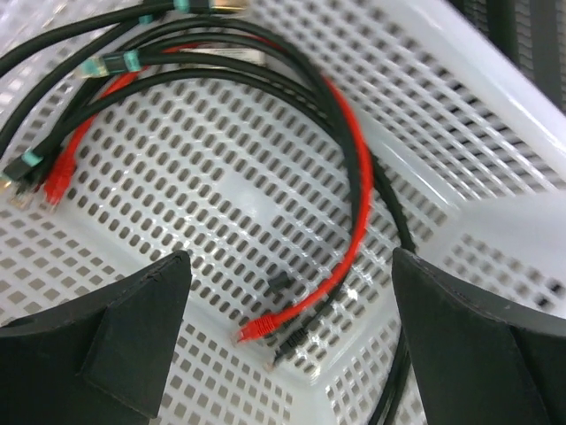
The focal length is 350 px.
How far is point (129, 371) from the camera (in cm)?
9.5
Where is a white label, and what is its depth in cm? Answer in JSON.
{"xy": [254, 57], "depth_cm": 23.4}
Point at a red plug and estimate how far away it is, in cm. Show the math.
Location: (57, 181)
Edges: (47, 202), (72, 155)
Apparent size = sqrt((72 - 47)^2 + (202 - 155)^2) = 53 px
True size ≈ 3.7 cm
Depth = focal length * true size / apparent size = 350 * 3.7 / 53 = 24.4 cm
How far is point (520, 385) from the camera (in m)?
0.064
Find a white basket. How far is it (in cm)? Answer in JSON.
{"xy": [209, 168], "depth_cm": 25.3}
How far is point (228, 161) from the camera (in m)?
0.252
